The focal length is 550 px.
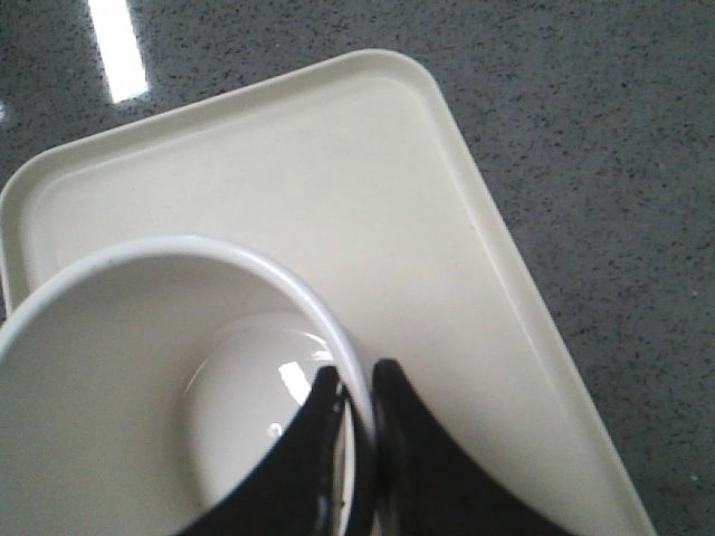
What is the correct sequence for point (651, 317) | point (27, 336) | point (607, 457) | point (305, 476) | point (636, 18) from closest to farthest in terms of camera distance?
point (305, 476)
point (27, 336)
point (607, 457)
point (651, 317)
point (636, 18)

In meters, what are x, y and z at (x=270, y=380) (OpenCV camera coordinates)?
(-0.028, 0.043, 0.188)

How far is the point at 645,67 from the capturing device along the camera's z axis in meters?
0.285

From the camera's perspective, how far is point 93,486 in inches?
5.80

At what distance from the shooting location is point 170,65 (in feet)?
0.990

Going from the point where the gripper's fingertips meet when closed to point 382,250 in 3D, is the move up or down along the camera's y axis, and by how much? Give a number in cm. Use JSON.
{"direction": "up", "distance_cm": 3.4}

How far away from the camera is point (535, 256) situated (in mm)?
255

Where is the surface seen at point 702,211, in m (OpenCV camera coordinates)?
(0.162, -0.020, 0.258)

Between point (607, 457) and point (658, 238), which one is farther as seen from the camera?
point (658, 238)

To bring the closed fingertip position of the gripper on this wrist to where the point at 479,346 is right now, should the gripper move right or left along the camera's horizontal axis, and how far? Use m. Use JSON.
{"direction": "right", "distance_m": 0.052}

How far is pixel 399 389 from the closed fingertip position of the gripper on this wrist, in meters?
0.018

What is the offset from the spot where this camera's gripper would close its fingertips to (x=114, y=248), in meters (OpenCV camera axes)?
(-0.058, -0.033, 0.010)

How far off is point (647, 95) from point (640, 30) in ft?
0.131

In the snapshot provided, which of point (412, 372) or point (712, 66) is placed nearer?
point (412, 372)

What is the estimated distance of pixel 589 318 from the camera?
0.245 meters

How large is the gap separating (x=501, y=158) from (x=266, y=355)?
0.156 meters

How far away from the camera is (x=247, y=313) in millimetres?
179

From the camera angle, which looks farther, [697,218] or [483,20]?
[483,20]

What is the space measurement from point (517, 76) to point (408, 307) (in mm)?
137

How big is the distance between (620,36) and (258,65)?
0.630ft

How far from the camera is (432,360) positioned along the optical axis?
0.240m

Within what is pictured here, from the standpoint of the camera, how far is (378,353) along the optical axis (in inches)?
9.54

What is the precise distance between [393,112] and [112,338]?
0.183 metres

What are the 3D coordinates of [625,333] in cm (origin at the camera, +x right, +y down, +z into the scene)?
(11.8, 3.4, 24.2)

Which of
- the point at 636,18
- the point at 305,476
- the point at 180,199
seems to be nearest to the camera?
the point at 305,476

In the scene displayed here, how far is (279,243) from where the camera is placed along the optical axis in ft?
0.860

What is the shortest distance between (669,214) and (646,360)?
0.231 ft
